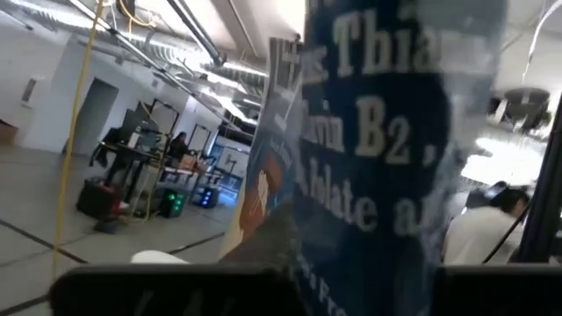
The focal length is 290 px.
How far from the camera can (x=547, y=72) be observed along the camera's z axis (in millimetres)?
2804

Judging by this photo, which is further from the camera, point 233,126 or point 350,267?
point 233,126

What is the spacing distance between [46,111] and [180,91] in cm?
225.9

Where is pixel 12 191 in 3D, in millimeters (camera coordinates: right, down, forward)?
(-3019, 345, 3142)

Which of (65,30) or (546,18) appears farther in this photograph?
(65,30)

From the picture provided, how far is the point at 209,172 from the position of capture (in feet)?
15.650

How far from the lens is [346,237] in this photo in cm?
5.0

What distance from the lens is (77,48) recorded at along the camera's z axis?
498.1 cm

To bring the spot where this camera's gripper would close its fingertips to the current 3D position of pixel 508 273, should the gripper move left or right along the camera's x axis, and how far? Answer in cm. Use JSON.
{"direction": "right", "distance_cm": 1.8}

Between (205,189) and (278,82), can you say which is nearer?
(278,82)

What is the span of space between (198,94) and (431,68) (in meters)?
5.155

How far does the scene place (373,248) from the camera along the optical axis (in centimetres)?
4.7

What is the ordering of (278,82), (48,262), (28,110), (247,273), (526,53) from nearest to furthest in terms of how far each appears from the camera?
(247,273) < (278,82) < (48,262) < (526,53) < (28,110)

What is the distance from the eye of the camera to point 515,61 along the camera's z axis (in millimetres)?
2842

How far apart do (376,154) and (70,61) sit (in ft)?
20.989

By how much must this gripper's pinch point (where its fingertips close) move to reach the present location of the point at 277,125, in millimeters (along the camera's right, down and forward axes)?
(-13, -36, 29)

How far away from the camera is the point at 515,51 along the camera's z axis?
2.761 meters

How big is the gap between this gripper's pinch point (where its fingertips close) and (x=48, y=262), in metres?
2.879

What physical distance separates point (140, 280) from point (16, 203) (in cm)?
400.4

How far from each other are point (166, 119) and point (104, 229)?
6.184 feet

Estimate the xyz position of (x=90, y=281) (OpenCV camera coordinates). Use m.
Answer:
(-0.024, 0.015, 0.035)

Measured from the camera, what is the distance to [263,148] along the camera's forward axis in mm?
144

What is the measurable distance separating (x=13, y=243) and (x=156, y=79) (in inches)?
129.31

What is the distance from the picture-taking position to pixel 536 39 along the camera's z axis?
100.76 inches

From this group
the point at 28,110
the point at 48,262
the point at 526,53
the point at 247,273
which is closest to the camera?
the point at 247,273

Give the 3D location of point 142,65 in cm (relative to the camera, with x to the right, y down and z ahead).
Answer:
(-237.1, -161.2, 476.8)

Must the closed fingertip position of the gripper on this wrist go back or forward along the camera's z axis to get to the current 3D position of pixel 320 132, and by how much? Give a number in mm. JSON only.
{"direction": "back", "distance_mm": 57}
